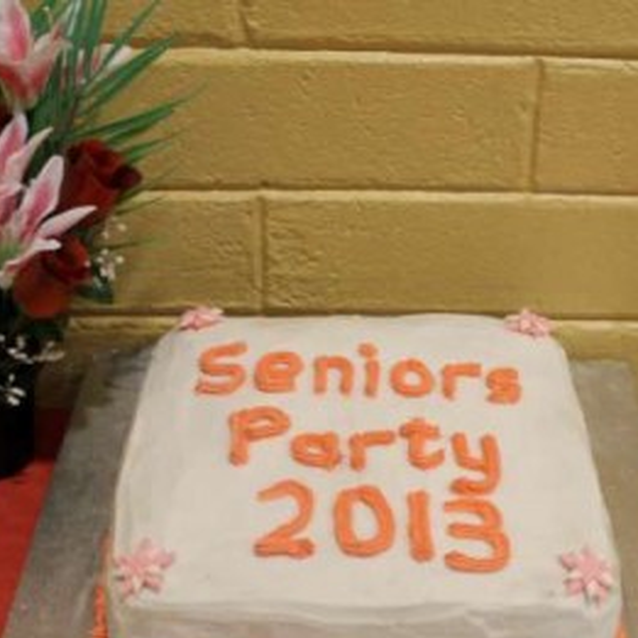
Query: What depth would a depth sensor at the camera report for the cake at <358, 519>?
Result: 112.0 centimetres
